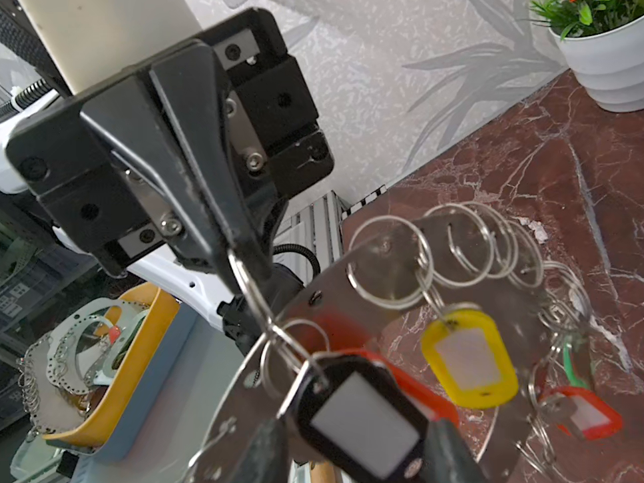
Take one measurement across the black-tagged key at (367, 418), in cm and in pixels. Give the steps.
True span ~ 2.1 cm
Endpoints: (333, 463), (395, 384)
Span in the image = sqrt((395 - 333)**2 + (463 - 384)**2) = 100 px
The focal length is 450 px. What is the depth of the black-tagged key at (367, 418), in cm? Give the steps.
Depth = focal length * true span / span in the image = 450 * 2.1 / 100 = 9.4 cm
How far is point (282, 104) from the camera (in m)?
0.187
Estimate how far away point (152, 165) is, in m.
0.121
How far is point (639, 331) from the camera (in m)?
0.366
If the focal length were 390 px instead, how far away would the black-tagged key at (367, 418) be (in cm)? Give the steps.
Depth = focal length * true span / span in the image = 390 * 2.1 / 100 = 8.2 cm
